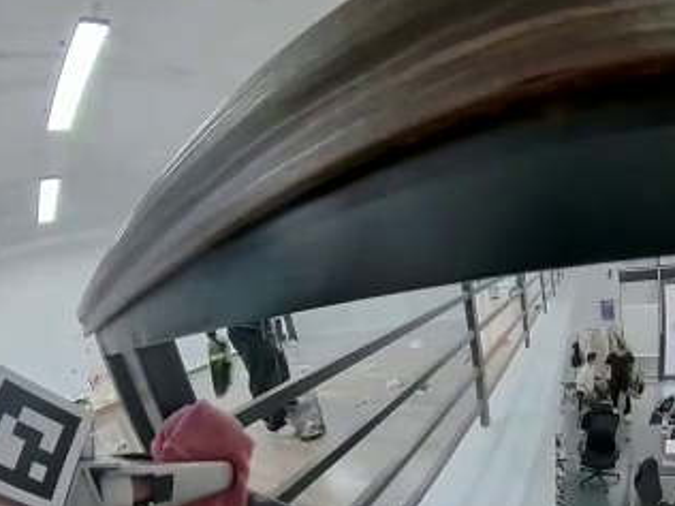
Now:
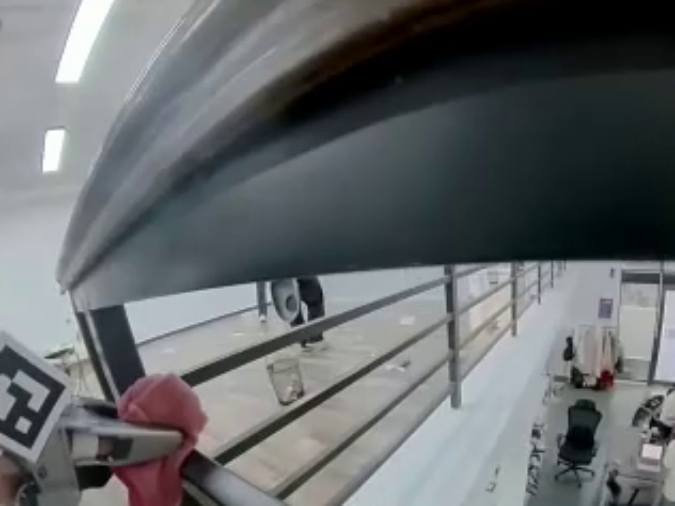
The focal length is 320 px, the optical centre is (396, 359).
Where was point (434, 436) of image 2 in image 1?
[471, 458]
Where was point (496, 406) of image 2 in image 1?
[524, 420]
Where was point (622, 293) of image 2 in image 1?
[623, 293]
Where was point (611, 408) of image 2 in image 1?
[628, 409]
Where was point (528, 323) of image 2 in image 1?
[540, 333]
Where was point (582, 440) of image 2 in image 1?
[603, 445]
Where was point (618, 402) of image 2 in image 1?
[633, 402]
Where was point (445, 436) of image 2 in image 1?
[481, 457]
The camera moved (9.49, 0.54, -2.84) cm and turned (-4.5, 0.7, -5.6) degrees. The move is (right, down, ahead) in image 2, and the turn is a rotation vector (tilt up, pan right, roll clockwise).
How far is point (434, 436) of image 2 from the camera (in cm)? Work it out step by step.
In image 1: (471, 458)
Lens distortion: small
With the camera's turn undone = (471, 458) rotated by (4.5, -0.7, 5.6) degrees = (457, 437)
Parallax in x = 457 - 434 = 23 px
Pixels from centre = 457 - 396 = 61 px
Depth = (focal length × move right - pixels from centre × move ahead) / parallax = (320 × 9.49 - 61 × (-2.84)) / 23 = (3036.8 - (-173.24)) / 23 = 3210.04 / 23 = 139.6 cm
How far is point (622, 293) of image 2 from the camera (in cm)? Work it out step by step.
In image 1: (623, 293)
Lens distortion: too large to triangulate
Estimated depth ≈ 620.8 cm
